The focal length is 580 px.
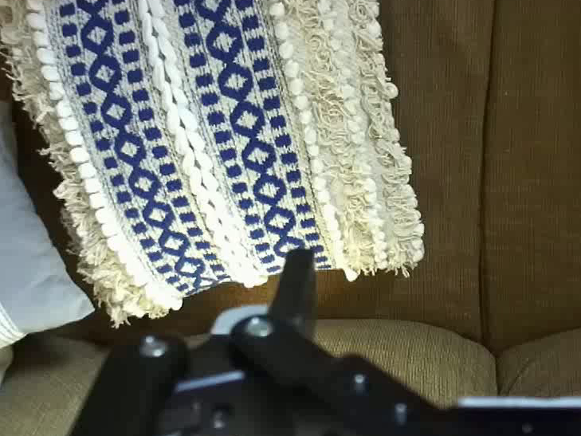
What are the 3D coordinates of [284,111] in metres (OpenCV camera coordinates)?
(-0.006, -0.119, 0.659)

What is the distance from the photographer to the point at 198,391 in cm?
11.3

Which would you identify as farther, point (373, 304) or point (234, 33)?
point (373, 304)

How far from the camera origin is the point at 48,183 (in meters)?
0.895

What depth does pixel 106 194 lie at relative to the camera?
732 mm

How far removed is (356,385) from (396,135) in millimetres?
613

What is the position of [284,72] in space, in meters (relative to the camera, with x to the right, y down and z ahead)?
(-0.006, -0.159, 0.640)

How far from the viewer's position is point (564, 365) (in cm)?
75.0

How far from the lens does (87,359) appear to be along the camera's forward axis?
0.924m

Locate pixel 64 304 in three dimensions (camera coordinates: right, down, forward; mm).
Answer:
(-272, 105, 753)

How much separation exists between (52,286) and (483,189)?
0.559 m

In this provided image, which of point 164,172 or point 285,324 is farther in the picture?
point 164,172

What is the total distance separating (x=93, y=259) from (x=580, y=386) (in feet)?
2.102

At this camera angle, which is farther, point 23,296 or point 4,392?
point 4,392

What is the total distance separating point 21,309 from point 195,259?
20.2 cm

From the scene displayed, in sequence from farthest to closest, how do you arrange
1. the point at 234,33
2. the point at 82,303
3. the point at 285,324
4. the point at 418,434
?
1. the point at 82,303
2. the point at 234,33
3. the point at 285,324
4. the point at 418,434

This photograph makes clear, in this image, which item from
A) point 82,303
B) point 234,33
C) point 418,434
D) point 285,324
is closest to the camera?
point 418,434

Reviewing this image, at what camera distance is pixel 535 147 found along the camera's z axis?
2.406 ft

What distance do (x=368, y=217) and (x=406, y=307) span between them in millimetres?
205

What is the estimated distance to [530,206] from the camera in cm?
75.7

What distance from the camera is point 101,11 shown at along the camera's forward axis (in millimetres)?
678

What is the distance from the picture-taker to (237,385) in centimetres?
11.4

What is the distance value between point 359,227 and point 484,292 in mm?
234
